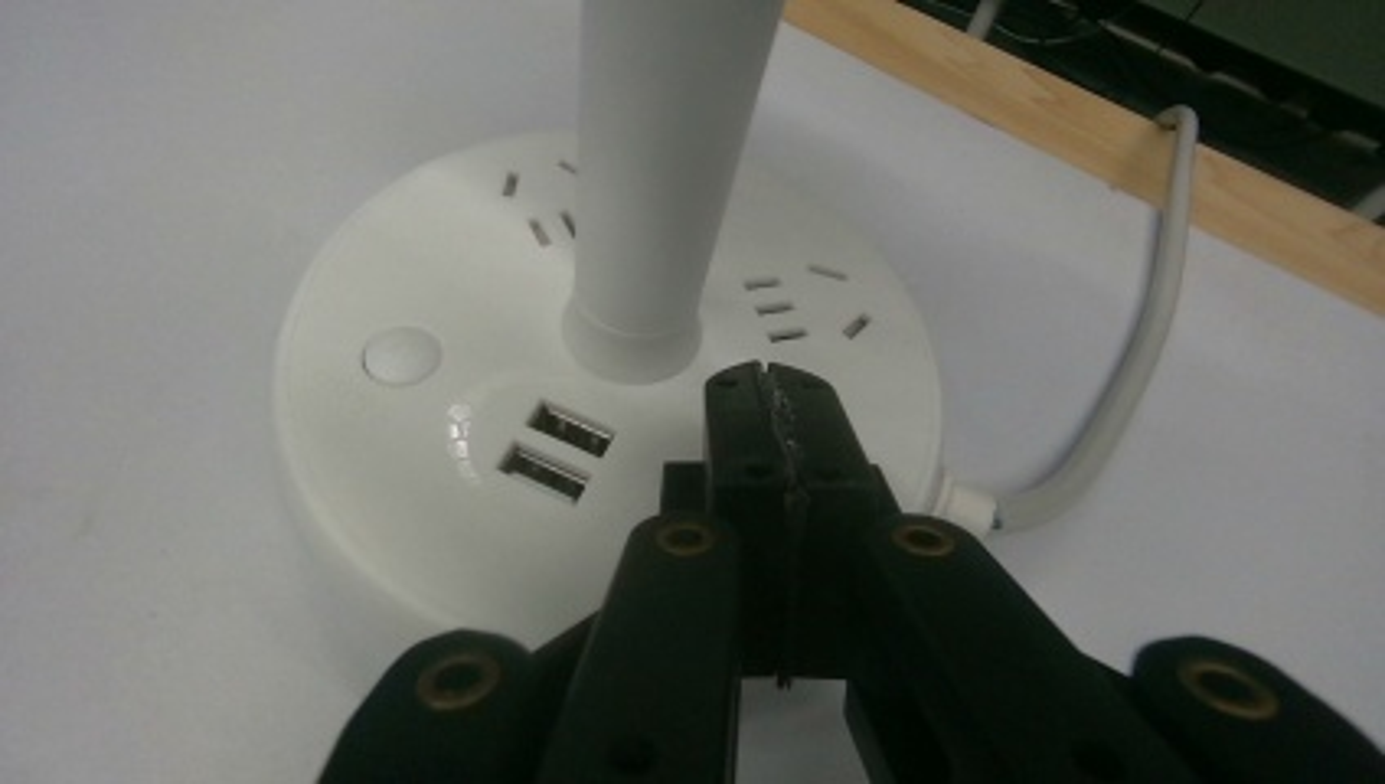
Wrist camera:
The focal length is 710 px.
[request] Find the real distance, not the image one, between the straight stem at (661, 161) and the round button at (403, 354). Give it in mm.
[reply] Approx. 57 mm.
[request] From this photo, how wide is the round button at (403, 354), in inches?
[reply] Approx. 0.5 in.
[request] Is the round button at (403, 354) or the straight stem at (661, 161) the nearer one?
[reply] The straight stem.
